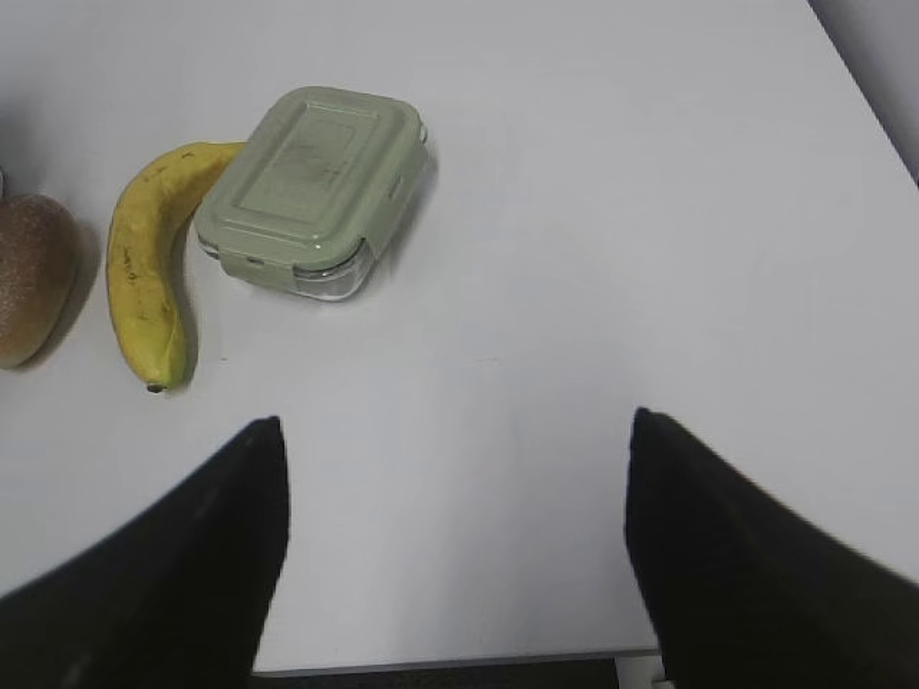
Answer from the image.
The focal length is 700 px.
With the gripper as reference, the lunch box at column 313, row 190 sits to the left.
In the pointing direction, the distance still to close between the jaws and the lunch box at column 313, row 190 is twenty-nine centimetres.
